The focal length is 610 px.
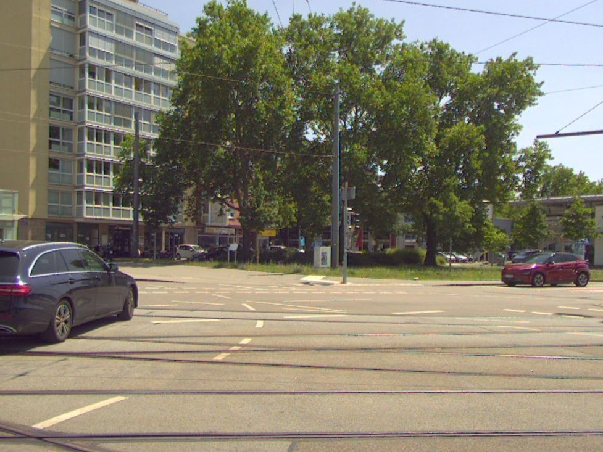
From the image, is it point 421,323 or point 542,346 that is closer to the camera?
point 542,346

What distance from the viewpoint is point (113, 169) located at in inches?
1831

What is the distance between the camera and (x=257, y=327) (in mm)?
10269

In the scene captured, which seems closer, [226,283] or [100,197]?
[226,283]

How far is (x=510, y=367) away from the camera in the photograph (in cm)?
791

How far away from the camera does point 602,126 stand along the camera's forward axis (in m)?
24.3

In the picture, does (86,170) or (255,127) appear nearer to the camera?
(255,127)

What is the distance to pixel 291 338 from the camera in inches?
372

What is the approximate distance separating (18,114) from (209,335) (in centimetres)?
4681

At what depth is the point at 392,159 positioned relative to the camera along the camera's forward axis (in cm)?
5014

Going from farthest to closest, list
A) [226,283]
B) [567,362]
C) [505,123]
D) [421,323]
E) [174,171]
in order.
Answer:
1. [505,123]
2. [174,171]
3. [226,283]
4. [421,323]
5. [567,362]

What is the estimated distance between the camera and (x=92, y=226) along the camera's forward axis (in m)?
54.7

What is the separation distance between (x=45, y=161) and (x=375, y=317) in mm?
45244

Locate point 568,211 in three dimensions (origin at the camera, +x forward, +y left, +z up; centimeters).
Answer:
(4118, -1679, 85)

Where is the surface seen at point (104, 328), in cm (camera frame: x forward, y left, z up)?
(971, 326, -164)

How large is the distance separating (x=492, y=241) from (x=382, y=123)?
1532cm

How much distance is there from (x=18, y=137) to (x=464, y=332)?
47417 millimetres

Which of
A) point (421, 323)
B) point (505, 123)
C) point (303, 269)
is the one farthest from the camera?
point (505, 123)

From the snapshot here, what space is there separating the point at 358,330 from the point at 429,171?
39.0 metres

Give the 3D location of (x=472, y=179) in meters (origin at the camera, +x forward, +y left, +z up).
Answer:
(52.73, -13.97, 3.63)

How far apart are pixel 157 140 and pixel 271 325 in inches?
1554

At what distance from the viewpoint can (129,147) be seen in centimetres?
4756

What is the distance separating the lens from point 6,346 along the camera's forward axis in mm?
7660
